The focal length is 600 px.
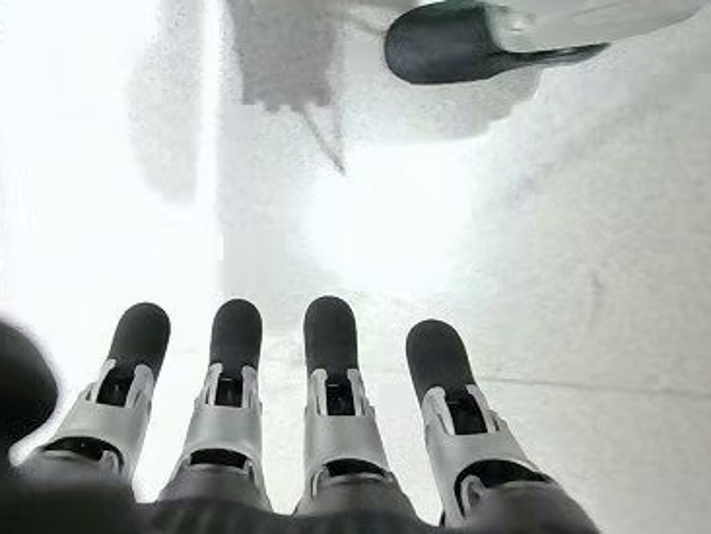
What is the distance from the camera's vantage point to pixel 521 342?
638 mm

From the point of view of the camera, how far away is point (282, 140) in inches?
23.88

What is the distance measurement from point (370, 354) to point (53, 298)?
332mm

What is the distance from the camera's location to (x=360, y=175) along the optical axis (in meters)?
0.617

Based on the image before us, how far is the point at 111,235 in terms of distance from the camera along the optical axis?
0.603 meters

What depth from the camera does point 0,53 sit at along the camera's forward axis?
567 millimetres

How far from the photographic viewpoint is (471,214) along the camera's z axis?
24.79 inches

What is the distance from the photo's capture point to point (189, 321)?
0.617 m

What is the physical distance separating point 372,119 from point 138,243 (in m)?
0.263

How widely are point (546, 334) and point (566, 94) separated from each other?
0.728 ft

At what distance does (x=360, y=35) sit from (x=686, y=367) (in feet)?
1.422

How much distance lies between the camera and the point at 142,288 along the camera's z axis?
60.8 centimetres

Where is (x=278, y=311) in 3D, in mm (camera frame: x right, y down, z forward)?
(-79, 46, 624)

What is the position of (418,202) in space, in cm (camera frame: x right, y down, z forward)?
(5.9, -6.3, 62.6)

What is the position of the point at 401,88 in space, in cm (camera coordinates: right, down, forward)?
(3.9, -16.8, 60.5)

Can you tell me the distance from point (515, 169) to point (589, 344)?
18.0cm

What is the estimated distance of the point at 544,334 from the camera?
25.11 inches

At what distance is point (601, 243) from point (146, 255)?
1.440 ft
